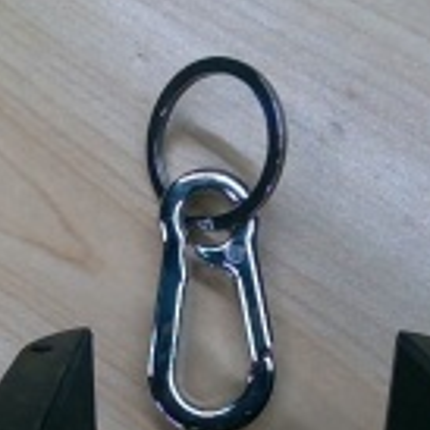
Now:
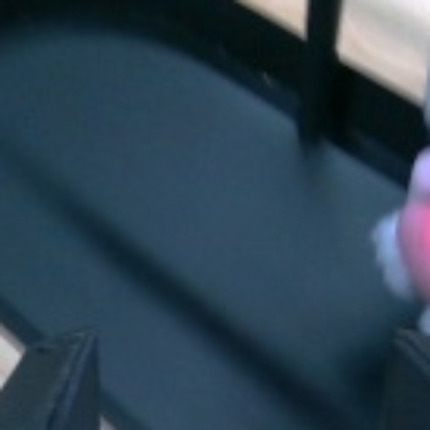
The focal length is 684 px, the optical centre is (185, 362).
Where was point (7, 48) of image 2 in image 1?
out of view
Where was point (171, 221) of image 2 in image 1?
out of view
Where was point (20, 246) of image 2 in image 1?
out of view
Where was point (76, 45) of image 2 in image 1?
out of view
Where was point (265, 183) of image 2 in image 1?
out of view
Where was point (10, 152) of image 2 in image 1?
out of view
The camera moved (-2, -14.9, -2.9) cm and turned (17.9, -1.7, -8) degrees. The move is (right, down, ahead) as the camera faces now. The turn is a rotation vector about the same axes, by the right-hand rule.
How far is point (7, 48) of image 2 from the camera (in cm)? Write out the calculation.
Same point in image 1: out of view, so can't triangulate
Estimated depth ~ 29.7 cm
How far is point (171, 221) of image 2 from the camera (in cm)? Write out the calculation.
Same point in image 1: out of view, so can't triangulate
Estimated depth ~ 25.5 cm
